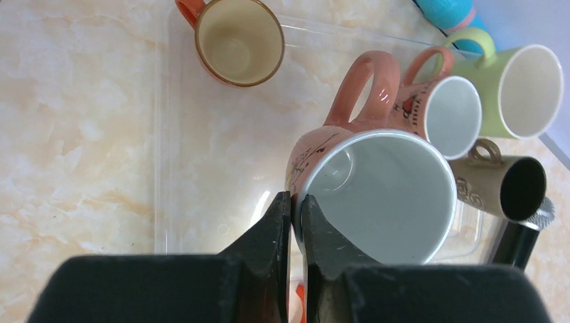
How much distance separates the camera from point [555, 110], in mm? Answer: Maybe 271 millimeters.
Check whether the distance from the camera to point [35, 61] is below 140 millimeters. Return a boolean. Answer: false
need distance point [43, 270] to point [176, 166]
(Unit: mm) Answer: About 127 millimeters apart.
